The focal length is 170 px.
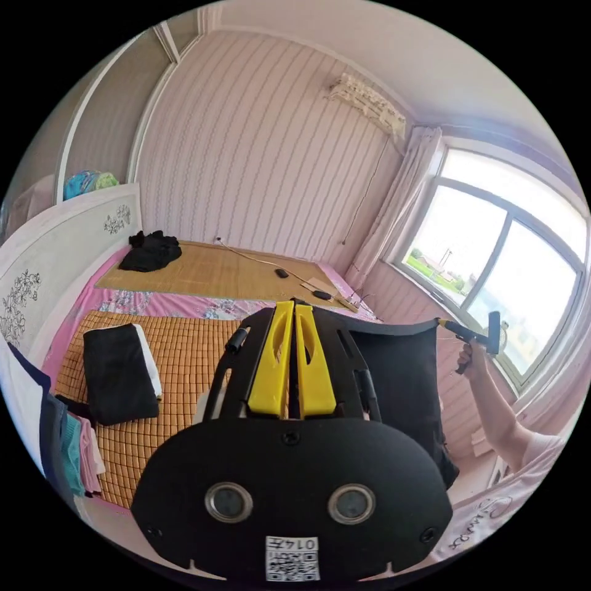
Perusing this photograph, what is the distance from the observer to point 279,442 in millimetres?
45

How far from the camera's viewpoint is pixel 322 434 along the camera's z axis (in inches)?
1.85
